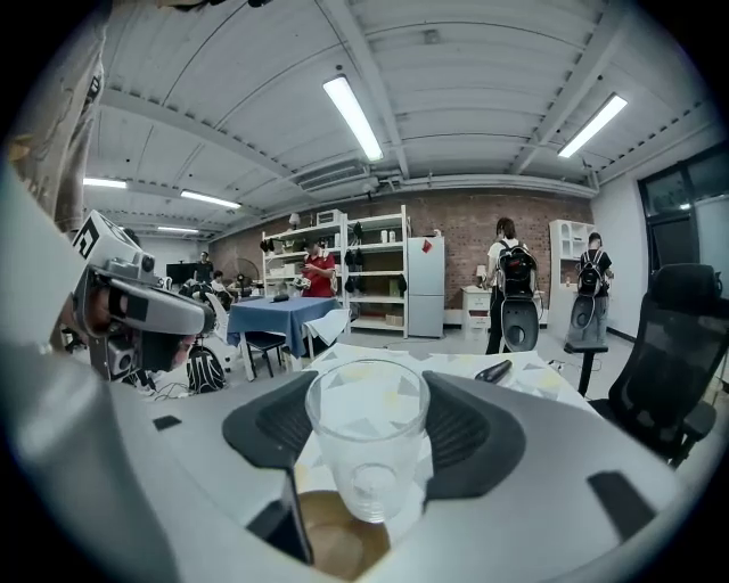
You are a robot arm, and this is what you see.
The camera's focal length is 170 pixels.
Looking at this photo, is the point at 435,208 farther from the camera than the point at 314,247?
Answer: yep
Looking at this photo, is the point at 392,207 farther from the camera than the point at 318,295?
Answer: yep
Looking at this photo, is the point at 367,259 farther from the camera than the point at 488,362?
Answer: yep
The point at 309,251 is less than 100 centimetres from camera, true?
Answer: nope
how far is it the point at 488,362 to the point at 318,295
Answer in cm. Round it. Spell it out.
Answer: two hundred one centimetres
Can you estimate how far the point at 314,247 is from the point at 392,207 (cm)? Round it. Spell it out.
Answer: one hundred seventy-seven centimetres
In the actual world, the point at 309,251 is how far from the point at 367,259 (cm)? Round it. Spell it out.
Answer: one hundred thirty centimetres
